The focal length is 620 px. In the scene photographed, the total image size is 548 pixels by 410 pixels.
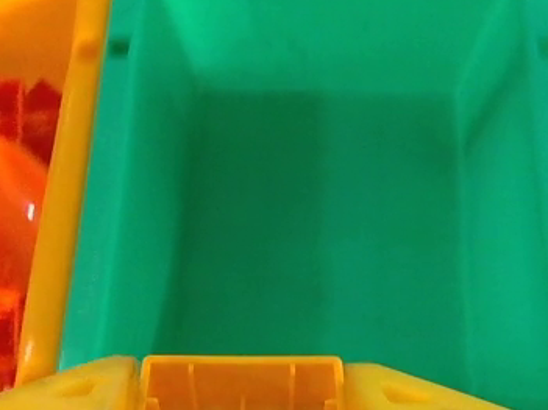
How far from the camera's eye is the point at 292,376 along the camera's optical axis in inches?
3.44

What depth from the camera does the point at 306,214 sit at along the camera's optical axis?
0.227m

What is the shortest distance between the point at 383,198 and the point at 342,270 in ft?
0.099

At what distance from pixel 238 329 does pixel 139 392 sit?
0.131 m

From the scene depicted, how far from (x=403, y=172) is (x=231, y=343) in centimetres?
8.7

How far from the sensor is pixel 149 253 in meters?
0.178

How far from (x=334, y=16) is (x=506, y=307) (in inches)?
3.86

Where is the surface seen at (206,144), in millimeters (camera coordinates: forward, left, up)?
(237, 26, 24)

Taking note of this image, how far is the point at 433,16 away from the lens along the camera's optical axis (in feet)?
0.603

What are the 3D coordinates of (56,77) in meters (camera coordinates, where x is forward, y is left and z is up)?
(0.228, 0.083, 0.049)

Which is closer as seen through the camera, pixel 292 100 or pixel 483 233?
pixel 483 233

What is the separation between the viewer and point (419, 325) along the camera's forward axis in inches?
8.40

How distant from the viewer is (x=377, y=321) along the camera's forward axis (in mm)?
215

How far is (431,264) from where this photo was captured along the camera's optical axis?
0.218 metres

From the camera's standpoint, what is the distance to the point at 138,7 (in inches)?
6.53

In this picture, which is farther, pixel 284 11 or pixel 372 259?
pixel 372 259

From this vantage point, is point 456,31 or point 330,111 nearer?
point 456,31
